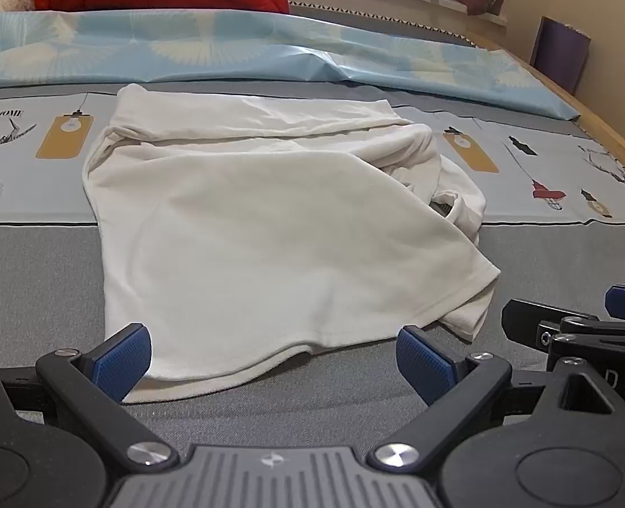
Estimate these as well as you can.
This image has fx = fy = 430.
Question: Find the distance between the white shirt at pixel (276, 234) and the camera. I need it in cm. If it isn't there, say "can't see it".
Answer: 40.6

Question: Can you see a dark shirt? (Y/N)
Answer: N

